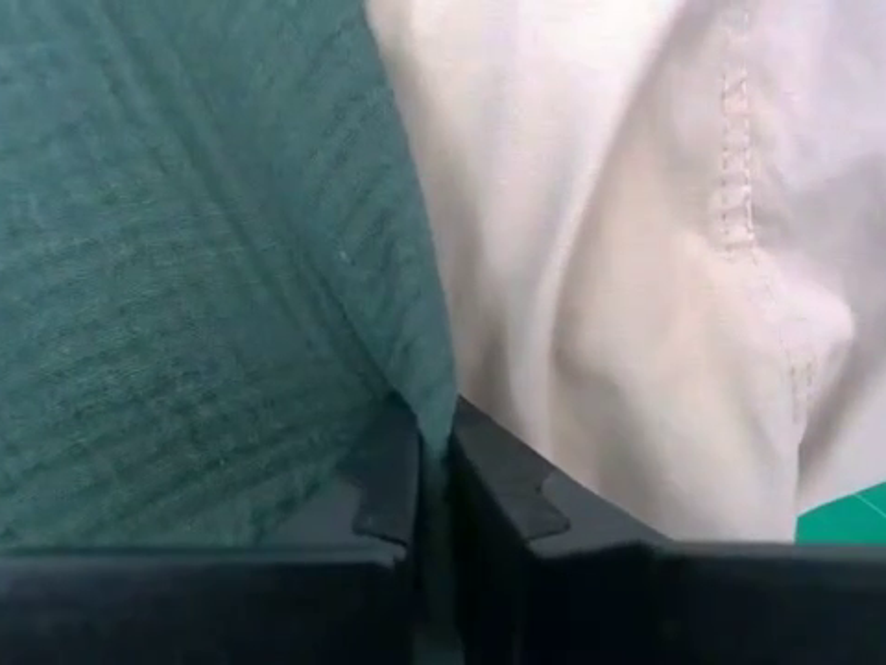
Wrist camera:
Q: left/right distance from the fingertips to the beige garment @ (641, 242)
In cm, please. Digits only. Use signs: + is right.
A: +5
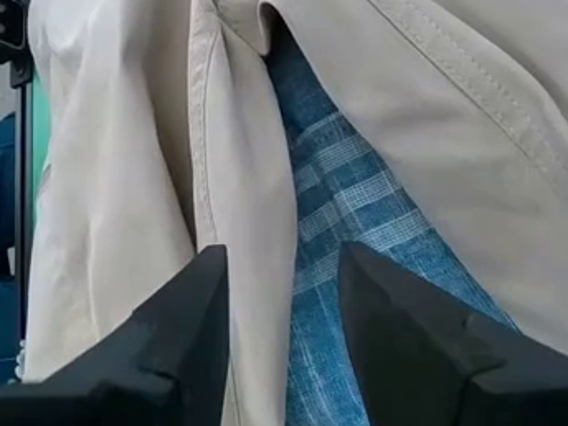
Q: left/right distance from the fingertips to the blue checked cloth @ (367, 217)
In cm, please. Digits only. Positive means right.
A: +4
